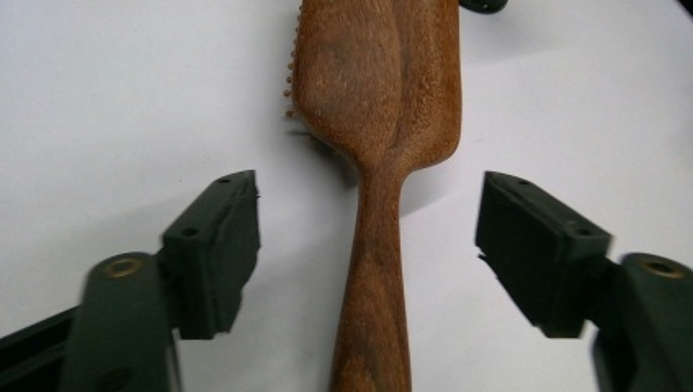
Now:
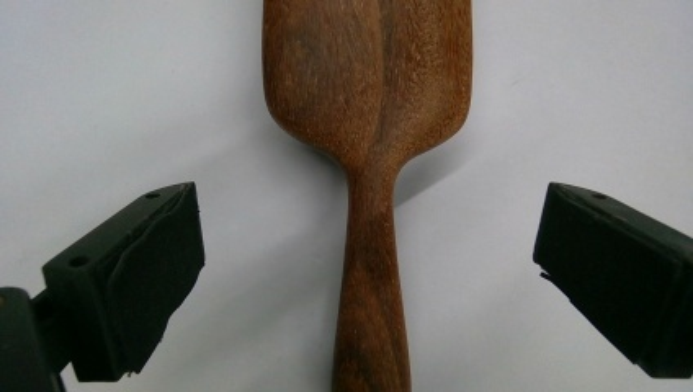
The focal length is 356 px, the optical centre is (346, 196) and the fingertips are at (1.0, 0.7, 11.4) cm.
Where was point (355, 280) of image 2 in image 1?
[365, 271]
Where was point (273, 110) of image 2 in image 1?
[300, 104]
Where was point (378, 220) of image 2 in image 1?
[389, 216]
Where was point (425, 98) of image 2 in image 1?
[431, 120]
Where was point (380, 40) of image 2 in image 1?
[399, 66]
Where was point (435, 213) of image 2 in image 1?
[422, 233]
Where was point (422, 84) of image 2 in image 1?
[430, 108]
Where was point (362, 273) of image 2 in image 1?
[372, 265]
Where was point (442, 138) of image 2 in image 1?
[440, 157]
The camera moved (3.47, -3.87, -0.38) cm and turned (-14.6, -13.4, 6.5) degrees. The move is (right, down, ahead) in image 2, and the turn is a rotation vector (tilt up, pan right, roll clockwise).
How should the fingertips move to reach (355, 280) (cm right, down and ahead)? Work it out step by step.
Match in image 1: (365, 271)
Lens distortion: small
With the camera's turn undone = (365, 271) rotated by (14.6, 13.4, -6.5) degrees = (454, 173)
Parallax in y = 173 - 280 = -107 px
Pixels from centre = 173 - 196 = -23 px
Depth = (focal length * move down - pixels from centre * move ahead) / parallax = (356 * (-3.87) - (-23) * (-0.38)) / (-107) = (-1377.72 - 8.74) / (-107) = -1386.46 / (-107) = 13.0 cm
Right of the camera = (x - centre x) * depth / focal length = (355 - 346) * 13.0 / 356 = 0.3 cm
Down from the camera = (y - centre y) * depth / focal length = (280 - 196) * 13.0 / 356 = 3.1 cm
From the fingertips = (right, down, depth) - fingertips = (0.3, 3.1, 13.0) - (1.0, 0.7, 11.4) = (-0.7, 2.4, 1.6) cm
Would closing now pinch that exact spot? no
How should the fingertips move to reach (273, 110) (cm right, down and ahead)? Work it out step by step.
Match in image 1: (300, 104)
Lens distortion: small
With the camera's turn undone = (300, 104) rotated by (14.6, 13.4, -6.5) degrees = (367, 1)
Parallax in y = 1 - 110 = -109 px
Pixels from centre = 1 - 196 = -195 px
Depth = (focal length * move down - pixels from centre * move ahead) / parallax = (356 * (-3.87) - (-195) * (-0.38)) / (-109) = (-1377.72 - 74.1) / (-109) = -1451.82 / (-109) = 13.3 cm
Right of the camera = (x - centre x) * depth / focal length = (273 - 346) * 13.3 / 356 = -2.7 cm
Down from the camera = (y - centre y) * depth / focal length = (110 - 196) * 13.3 / 356 = -3.2 cm
From the fingertips = (right, down, depth) - fingertips = (-2.7, -3.2, 13.3) - (1.0, 0.7, 11.4) = (-3.7, -3.9, 1.9) cm
Would closing now pinch that exact spot? no
